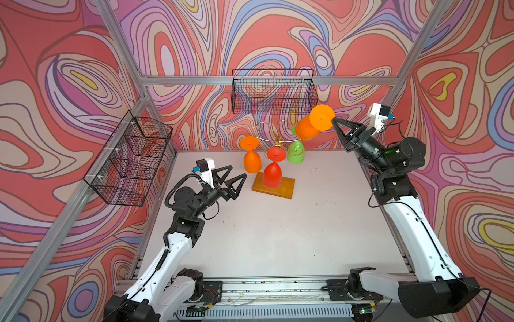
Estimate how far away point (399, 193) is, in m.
0.481
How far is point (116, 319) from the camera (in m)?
0.379
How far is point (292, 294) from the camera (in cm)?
74.1
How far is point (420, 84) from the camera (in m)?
0.829
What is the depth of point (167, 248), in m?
0.503
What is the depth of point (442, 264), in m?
0.395
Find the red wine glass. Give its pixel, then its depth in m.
(272, 172), 0.799 m
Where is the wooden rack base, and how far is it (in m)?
(286, 189), 1.043 m
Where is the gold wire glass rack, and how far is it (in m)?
(282, 125), 1.160 m
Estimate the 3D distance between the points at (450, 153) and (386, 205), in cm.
42.4
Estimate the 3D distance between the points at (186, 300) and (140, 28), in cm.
106.0
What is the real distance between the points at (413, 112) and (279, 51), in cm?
64.5
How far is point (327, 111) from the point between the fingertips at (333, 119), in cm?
2.6
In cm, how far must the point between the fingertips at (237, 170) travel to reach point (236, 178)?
6.7
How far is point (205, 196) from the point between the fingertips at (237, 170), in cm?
13.9
